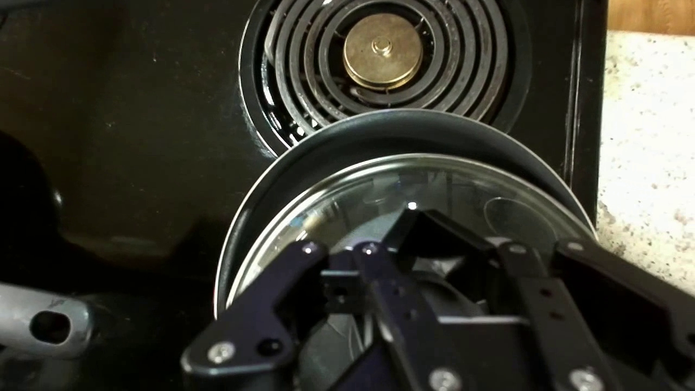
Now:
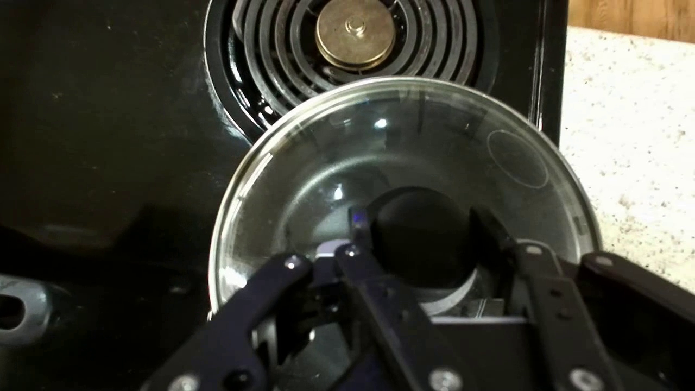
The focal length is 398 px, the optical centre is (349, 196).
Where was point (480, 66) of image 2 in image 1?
[511, 79]
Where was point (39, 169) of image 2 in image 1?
[94, 192]
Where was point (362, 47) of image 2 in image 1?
[389, 67]
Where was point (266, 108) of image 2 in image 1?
[297, 129]
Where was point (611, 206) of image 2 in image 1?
[664, 222]
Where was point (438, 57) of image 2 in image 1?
[466, 73]
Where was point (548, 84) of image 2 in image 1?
[586, 95]
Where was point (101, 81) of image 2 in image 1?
[147, 109]
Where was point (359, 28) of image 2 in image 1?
[386, 48]
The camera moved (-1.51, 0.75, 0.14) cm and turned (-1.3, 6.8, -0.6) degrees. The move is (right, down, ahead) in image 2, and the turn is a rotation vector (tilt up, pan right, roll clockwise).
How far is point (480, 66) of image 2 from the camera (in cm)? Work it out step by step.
In image 1: (511, 79)
Lens distortion: small
With the camera's turn undone = (511, 79) rotated by (1.3, -6.8, 0.6) degrees = (460, 75)
Disparity in x = 460 - 480 = -20 px
Pixels from centre = 460 - 349 = 111 px
Depth = (focal length * move right - pixels from centre * move ahead) / disparity = (398 * (-1.51) - 111 * 0.14) / (-20) = (-600.98 - 15.54) / (-20) = -616.52 / (-20) = 30.8 cm
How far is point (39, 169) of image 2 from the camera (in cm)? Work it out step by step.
In image 1: (94, 192)
Lens distortion: small
With the camera's turn undone = (94, 192) rotated by (1.3, -6.8, 0.6) degrees = (21, 179)
Disparity in x = 21 - 39 = -18 px
Pixels from centre = 21 - 349 = -328 px
Depth = (focal length * move right - pixels from centre * move ahead) / disparity = (398 * (-1.51) - (-328) * 0.14) / (-18) = (-600.98 - (-45.92)) / (-18) = -555.06 / (-18) = 30.8 cm
